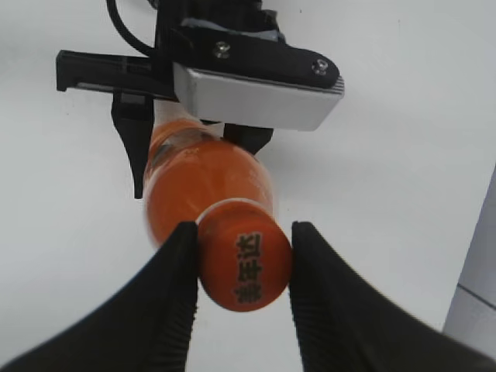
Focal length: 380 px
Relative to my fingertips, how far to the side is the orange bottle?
0.2 cm right
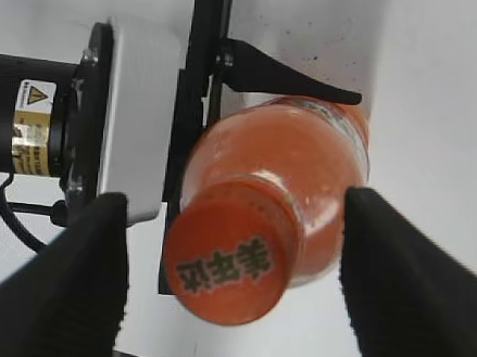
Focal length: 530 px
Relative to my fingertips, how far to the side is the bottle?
0.4 cm right
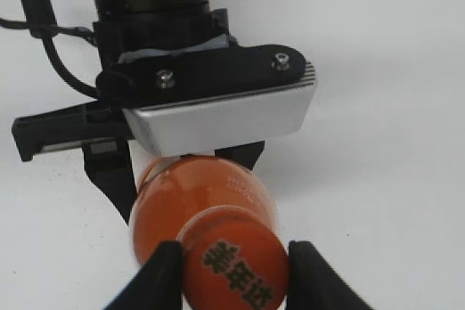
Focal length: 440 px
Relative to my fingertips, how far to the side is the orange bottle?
0.6 cm left
